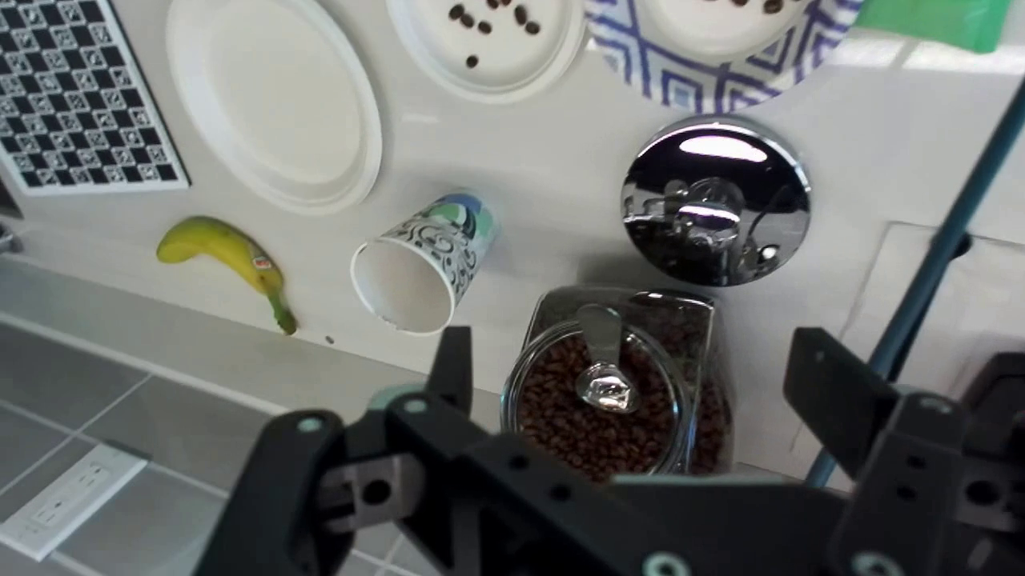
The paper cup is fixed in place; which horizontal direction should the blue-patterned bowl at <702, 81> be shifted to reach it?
left
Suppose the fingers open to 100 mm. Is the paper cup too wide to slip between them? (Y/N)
N
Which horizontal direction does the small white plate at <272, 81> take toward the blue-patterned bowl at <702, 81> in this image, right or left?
right
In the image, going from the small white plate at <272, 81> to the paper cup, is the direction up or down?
down
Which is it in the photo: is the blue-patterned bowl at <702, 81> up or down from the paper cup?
up
